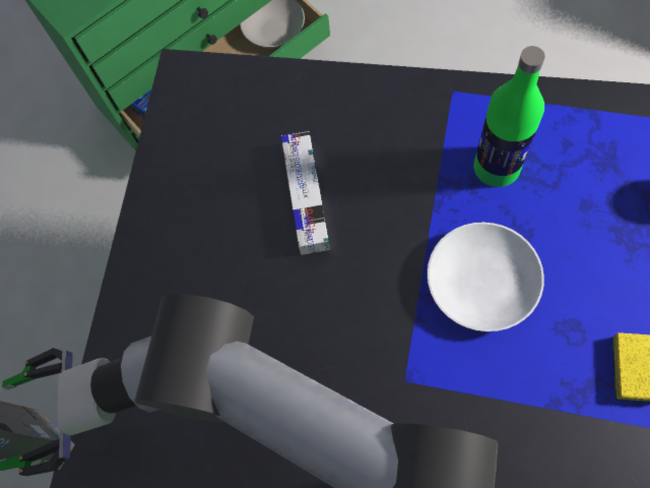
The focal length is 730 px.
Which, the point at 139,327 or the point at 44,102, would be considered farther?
the point at 44,102

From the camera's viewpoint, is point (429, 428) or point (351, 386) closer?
point (429, 428)

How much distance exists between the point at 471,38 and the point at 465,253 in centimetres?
130.4

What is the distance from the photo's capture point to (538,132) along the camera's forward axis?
121.5 cm

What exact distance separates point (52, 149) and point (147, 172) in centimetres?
111.2

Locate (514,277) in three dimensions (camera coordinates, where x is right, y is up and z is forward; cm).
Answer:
(29.2, -5.1, 112.3)

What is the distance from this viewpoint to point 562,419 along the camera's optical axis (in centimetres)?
104.6

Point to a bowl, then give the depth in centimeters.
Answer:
[485,277], 112.6 centimeters

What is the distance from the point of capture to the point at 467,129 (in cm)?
122.6

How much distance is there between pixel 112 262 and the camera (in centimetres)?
118.4

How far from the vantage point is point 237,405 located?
73.0cm

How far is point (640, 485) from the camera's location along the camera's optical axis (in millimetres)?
1007

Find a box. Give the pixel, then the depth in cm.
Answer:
(305, 193), 116.2 cm

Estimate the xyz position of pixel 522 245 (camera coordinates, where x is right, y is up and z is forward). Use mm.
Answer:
(304, -2, 1119)

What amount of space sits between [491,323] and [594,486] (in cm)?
26.2

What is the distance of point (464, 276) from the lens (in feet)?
3.71

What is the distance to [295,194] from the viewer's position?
1.16 m

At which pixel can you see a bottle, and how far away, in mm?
(511, 123), 1008 mm

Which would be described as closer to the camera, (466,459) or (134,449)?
(466,459)
